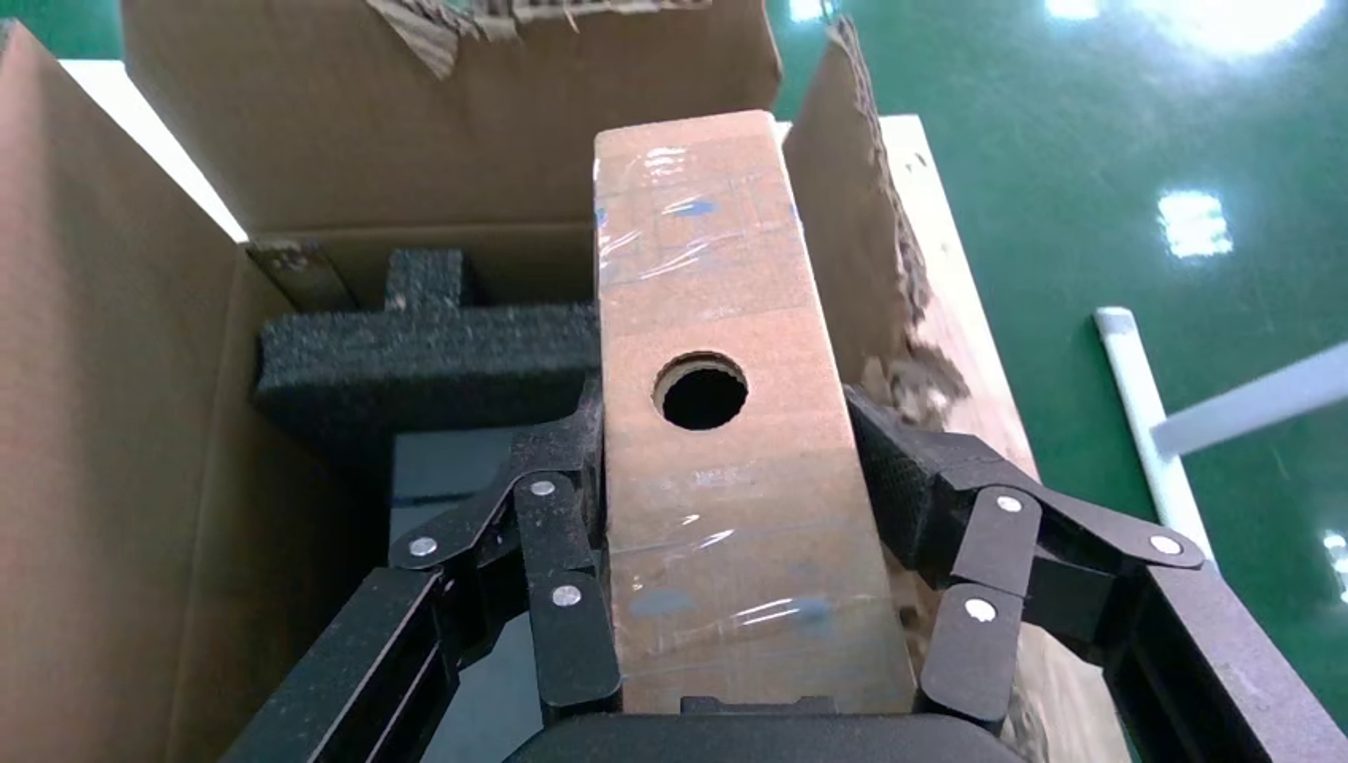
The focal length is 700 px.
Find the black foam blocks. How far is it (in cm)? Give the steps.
Location: (414, 360)
Edge pixels: (266, 413), (562, 304)
Apparent size = √((562 - 266)² + (413 - 304)²) = 315 px
Actual size ≈ 17.2 cm
Distance from the camera = focal length × actual size / apparent size = 700 × 17.2 / 315 = 38.2 cm
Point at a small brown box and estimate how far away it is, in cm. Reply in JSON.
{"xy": [724, 479], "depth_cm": 13.6}
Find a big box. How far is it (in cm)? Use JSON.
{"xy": [97, 398], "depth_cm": 25.8}
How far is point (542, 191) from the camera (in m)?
0.37
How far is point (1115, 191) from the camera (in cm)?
142.4
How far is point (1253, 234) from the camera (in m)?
1.44
